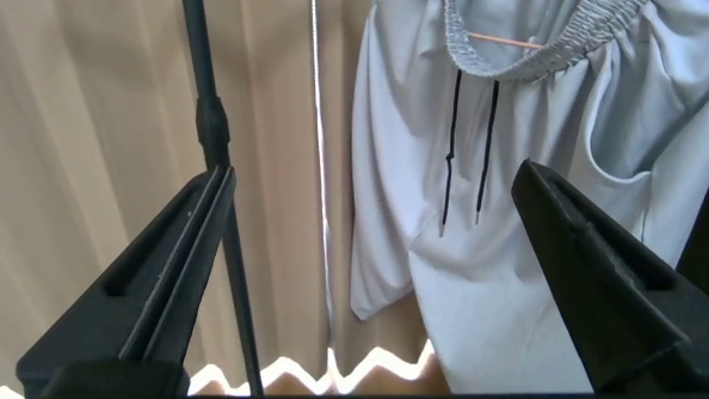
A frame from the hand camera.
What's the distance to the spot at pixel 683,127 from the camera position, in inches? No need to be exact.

12 inches

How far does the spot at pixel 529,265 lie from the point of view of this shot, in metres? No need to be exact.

0.48 metres

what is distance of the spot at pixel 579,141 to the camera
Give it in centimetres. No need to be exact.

32 centimetres

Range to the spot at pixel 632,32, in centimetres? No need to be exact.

29 centimetres

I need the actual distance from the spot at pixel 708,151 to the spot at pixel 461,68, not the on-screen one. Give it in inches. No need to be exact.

8 inches

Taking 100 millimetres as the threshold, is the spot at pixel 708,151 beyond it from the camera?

yes

